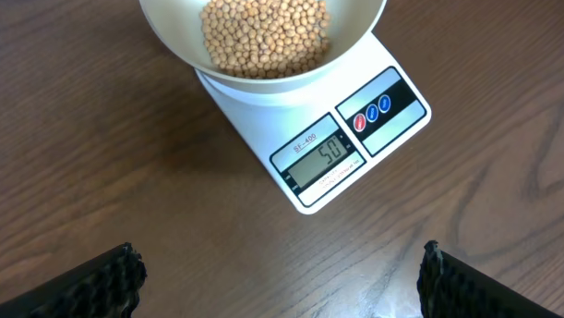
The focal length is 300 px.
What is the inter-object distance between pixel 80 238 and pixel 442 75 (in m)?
0.366

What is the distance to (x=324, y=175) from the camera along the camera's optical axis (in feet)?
0.844

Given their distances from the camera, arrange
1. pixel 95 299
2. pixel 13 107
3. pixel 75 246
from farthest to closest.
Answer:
1. pixel 13 107
2. pixel 75 246
3. pixel 95 299

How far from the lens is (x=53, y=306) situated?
2.47 inches

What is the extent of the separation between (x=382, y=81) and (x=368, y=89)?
0.015 metres

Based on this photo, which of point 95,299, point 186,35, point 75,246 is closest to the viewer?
point 95,299

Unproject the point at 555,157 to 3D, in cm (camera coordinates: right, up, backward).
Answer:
(25.6, 0.1, -27.7)

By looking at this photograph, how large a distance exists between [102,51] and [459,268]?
1.097 feet

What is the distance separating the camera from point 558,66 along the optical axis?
0.293 m

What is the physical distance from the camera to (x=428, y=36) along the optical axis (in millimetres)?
297

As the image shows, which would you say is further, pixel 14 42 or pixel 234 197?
pixel 14 42

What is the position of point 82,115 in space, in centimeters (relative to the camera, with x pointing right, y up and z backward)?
(-18.7, 4.1, -27.9)

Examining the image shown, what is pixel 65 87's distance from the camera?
283mm

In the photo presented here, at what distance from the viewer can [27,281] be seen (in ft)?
0.830

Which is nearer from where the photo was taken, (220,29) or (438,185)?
(220,29)

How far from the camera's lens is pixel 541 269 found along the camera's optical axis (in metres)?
0.260

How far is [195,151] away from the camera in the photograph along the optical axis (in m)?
0.275

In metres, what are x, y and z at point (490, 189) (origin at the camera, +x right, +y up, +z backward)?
(0.192, -0.028, -0.272)

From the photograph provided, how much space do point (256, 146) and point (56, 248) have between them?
0.195 metres

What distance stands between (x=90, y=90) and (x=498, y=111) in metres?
0.391

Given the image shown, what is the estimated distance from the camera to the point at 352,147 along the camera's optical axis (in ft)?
0.858

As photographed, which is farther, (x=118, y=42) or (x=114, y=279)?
(x=118, y=42)

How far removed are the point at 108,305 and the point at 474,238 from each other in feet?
0.943
